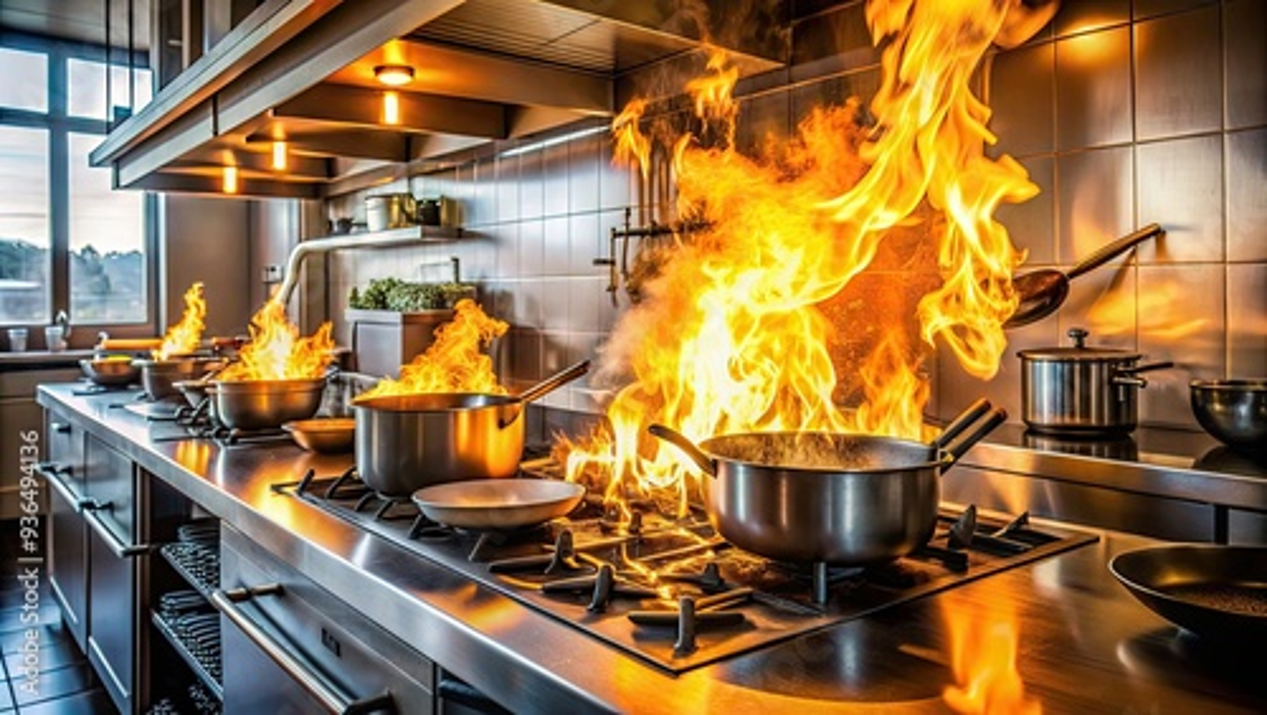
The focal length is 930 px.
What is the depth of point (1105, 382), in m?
1.831
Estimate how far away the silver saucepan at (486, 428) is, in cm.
146.9
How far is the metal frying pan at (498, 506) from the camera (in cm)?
130.0
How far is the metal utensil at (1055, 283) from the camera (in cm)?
200.4
